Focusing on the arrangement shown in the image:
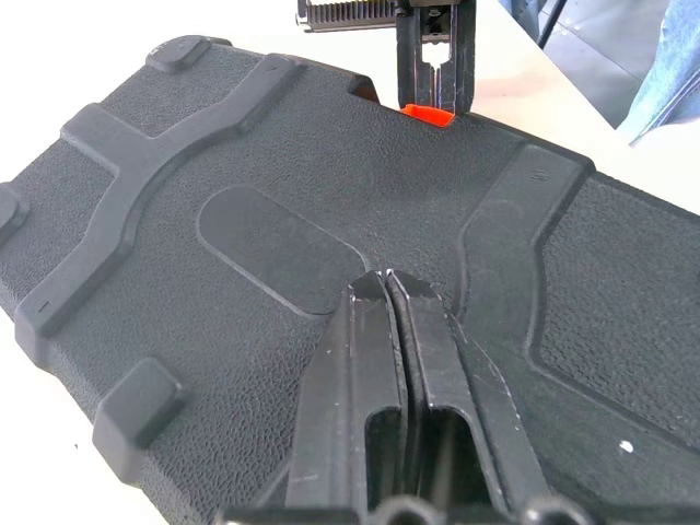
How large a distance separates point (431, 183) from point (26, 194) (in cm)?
14.8

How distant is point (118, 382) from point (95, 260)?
42mm

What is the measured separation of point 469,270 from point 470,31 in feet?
0.292

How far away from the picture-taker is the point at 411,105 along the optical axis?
15.0 centimetres

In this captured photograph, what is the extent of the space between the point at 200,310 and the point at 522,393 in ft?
0.268

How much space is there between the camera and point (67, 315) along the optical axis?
125 millimetres

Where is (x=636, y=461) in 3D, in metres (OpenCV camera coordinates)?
(0.058, 0.040, 0.085)

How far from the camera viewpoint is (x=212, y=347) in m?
0.108

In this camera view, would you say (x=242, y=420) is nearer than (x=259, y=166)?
Yes

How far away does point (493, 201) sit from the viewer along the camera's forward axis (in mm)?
121

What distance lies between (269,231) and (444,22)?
94mm

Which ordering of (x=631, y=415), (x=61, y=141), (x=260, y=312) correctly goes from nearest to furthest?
(x=631, y=415) → (x=260, y=312) → (x=61, y=141)

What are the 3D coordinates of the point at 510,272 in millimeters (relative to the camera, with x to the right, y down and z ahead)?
(41, 3, 109)

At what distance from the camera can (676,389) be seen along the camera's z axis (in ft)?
0.304

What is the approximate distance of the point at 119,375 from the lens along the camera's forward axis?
0.365ft

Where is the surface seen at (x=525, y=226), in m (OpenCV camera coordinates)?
(0.047, -0.010, 0.116)

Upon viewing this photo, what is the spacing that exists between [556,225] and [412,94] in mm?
70

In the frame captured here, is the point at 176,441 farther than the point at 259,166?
No

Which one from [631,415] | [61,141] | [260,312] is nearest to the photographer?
[631,415]

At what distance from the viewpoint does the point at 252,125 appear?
0.148 metres

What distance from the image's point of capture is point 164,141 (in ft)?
0.498

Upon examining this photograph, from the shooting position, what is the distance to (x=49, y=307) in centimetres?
12.6

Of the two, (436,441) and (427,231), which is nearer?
(436,441)
